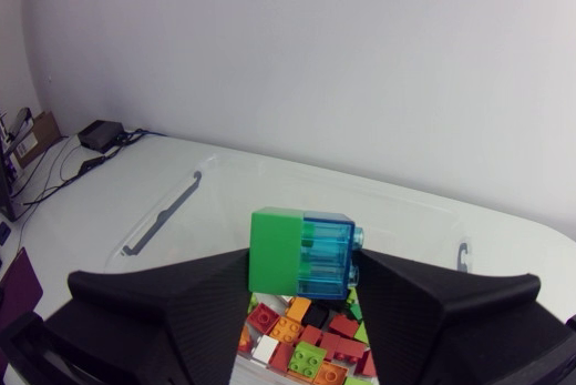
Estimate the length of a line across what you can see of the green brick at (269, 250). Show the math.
True span ≈ 2.1 cm
Edges: (251, 249), (300, 253)
Span in pixels = √((300 − 251)² + (253 − 249)²) = 49 px
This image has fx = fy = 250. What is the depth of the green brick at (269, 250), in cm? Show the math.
Depth = focal length × true span / span in pixels = 250 × 2.1 / 49 = 10.7 cm
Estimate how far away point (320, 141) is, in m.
0.520
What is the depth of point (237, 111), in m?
0.542
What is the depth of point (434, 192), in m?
0.495
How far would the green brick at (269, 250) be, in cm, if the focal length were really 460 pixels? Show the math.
Depth = focal length × true span / span in pixels = 460 × 2.1 / 49 = 19.7 cm
